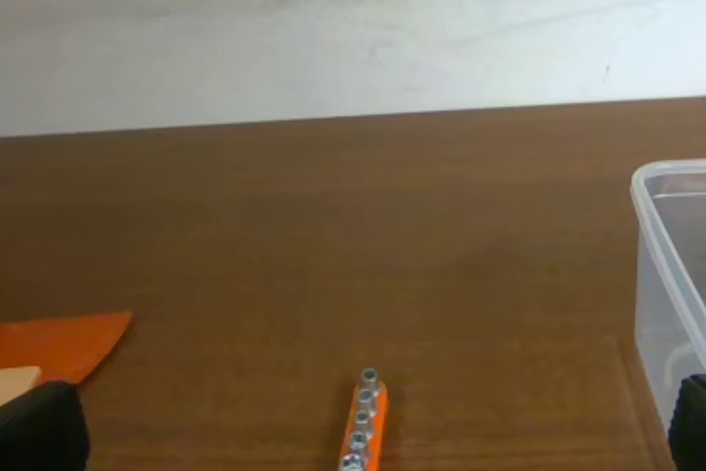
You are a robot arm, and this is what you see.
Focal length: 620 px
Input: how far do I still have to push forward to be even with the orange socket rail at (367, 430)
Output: The orange socket rail at (367, 430) is 13.3 cm ahead.
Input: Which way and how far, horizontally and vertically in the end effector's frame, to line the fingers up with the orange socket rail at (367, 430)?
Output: In the tool frame, pointing the fingers straight at the orange socket rail at (367, 430) calls for a shift of 0.7 cm to the left and 14.7 cm down.
